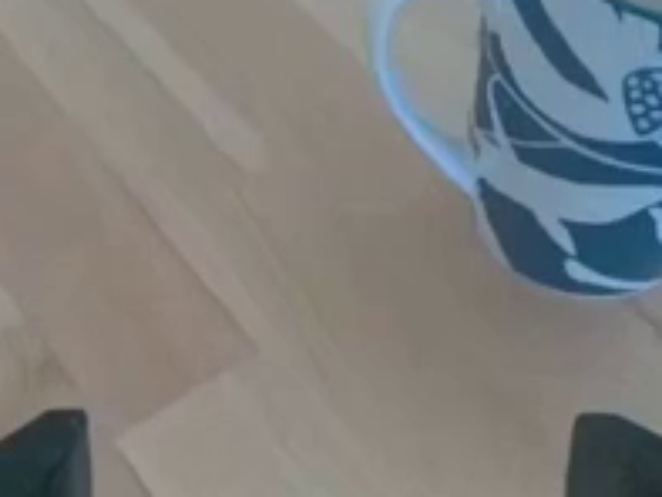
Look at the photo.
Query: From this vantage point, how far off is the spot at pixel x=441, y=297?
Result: 31.6 cm
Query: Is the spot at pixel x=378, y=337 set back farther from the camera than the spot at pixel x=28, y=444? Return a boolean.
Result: true
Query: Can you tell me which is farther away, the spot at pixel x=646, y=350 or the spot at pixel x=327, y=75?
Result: the spot at pixel x=327, y=75
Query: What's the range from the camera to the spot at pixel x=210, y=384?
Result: 29.1 cm
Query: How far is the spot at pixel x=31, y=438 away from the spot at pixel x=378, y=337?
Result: 21.3 cm
